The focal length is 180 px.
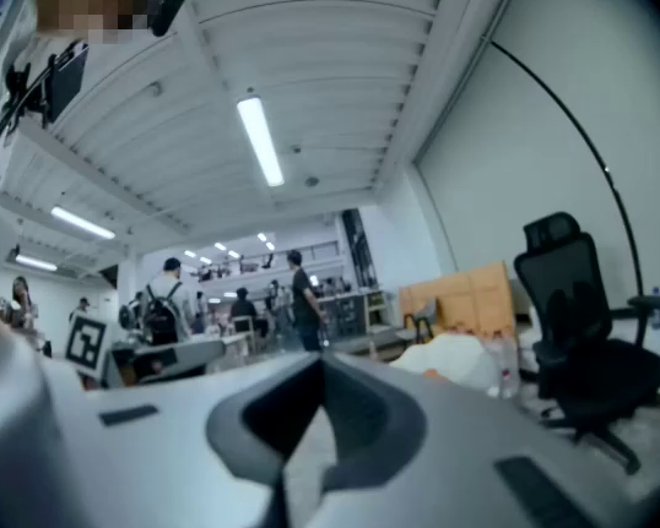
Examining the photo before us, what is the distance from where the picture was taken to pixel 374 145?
226.9 cm

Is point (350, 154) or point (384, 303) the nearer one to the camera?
point (350, 154)

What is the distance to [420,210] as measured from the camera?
2158mm

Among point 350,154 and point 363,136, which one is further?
point 350,154

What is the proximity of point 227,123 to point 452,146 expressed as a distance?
92.12 inches

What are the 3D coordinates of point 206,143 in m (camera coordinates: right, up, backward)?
(-1.352, 1.345, -1.583)

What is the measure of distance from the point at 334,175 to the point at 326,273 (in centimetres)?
297.0

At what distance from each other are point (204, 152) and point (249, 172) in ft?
2.15

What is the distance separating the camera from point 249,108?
1.12 m

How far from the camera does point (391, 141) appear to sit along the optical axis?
7.155ft

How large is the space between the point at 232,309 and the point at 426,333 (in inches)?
124.00

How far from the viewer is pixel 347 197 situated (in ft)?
10.84

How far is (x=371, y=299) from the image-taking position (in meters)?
3.41

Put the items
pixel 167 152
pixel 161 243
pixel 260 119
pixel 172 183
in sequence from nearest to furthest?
pixel 260 119
pixel 167 152
pixel 172 183
pixel 161 243

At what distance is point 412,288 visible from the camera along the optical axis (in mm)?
2567

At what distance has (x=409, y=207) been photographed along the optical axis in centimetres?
239.5

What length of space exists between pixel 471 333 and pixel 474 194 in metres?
1.29

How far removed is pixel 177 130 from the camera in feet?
4.18

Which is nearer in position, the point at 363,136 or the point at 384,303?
the point at 363,136

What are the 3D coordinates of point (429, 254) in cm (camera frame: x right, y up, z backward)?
(123.2, 12.1, -213.1)

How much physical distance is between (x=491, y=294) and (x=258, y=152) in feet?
8.18

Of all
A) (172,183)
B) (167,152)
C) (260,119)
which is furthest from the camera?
(172,183)

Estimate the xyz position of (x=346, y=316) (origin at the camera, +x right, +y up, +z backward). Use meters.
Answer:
(0.330, -1.035, -3.532)
